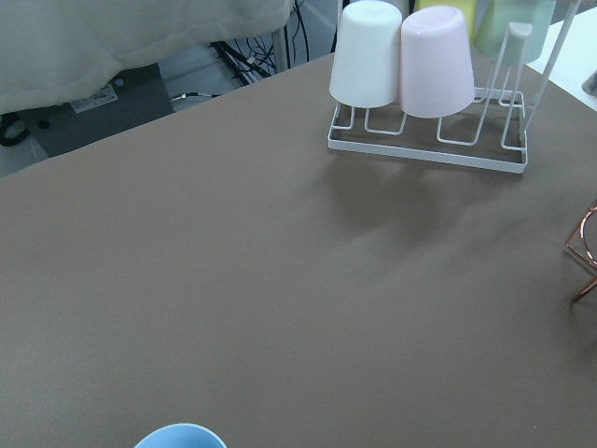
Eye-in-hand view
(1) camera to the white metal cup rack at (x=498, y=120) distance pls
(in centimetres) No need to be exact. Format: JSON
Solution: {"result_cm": 53}
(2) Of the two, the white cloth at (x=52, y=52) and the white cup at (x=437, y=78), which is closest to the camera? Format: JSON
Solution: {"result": "white cup"}
